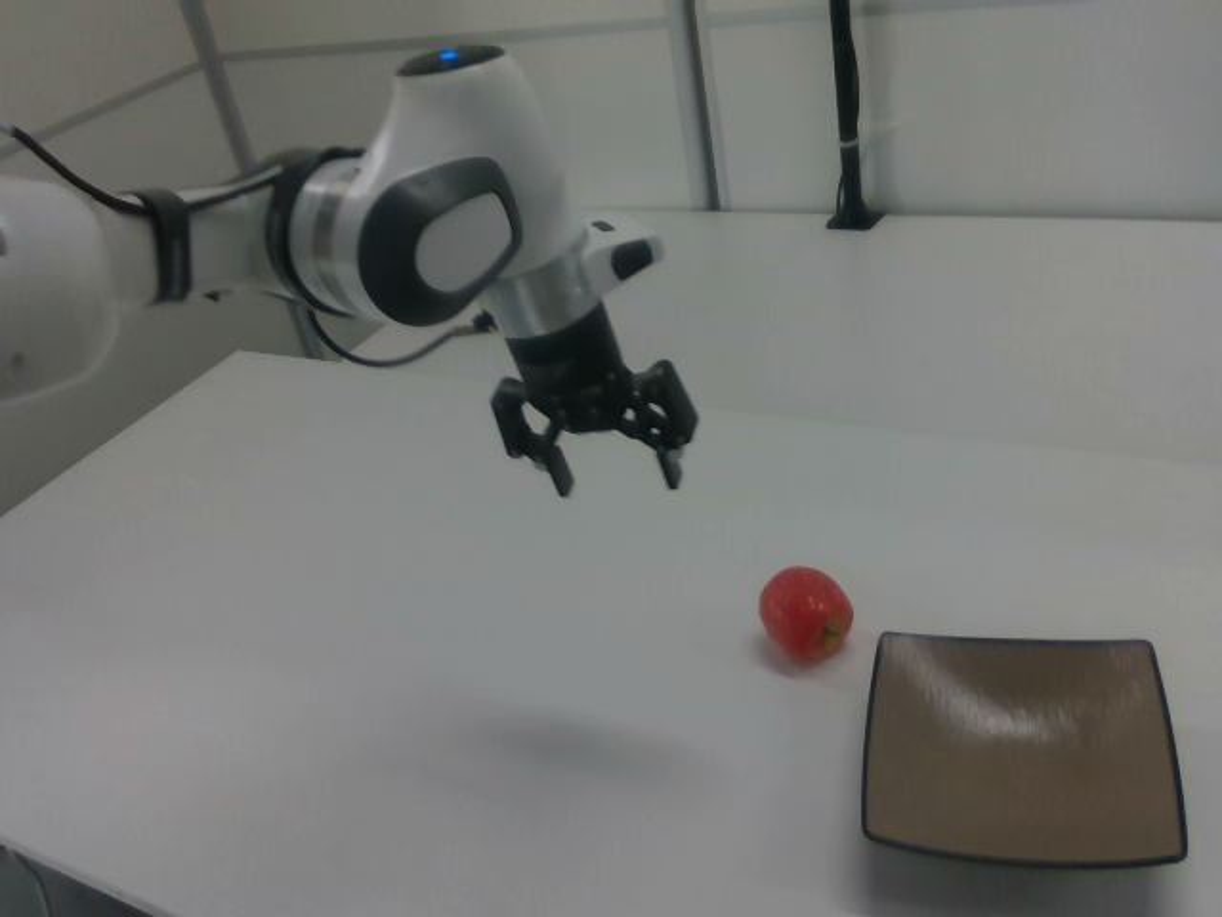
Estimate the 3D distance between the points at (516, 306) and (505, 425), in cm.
14.0
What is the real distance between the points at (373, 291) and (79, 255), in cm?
17.3
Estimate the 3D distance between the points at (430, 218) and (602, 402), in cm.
22.5
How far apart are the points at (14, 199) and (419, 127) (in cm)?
23.3
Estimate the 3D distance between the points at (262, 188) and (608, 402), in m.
0.28
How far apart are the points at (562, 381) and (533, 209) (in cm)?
12.8
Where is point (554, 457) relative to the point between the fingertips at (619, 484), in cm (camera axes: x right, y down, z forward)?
-5.1, -2.1, -0.3
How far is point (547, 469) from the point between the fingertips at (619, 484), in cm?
5.8
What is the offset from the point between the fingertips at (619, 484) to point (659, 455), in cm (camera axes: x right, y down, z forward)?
2.9, -2.2, -4.6
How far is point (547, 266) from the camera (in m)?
0.75
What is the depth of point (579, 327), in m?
0.79
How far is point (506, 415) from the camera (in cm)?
87.1
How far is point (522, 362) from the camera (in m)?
0.81
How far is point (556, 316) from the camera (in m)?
0.77
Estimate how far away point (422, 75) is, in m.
0.68
